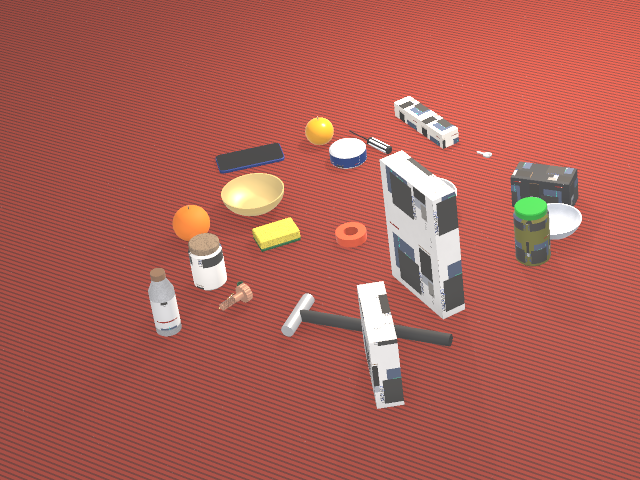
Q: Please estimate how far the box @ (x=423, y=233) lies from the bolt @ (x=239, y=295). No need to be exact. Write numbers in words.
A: forty-three centimetres
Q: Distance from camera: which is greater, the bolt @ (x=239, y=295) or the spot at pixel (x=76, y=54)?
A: the spot at pixel (x=76, y=54)
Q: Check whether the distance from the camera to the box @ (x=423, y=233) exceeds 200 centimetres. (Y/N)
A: Y
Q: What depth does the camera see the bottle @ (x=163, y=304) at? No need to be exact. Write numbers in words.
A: three hundred forty-five centimetres
